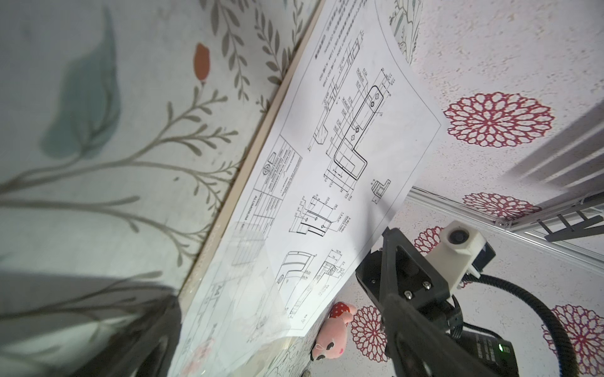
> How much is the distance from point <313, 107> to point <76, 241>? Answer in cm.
Close to 12.2 cm.
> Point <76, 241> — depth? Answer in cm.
Its depth is about 5.8 cm.
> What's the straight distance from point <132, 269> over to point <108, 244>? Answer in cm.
roughly 1.4 cm
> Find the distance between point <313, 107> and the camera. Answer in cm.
About 13.3 cm.
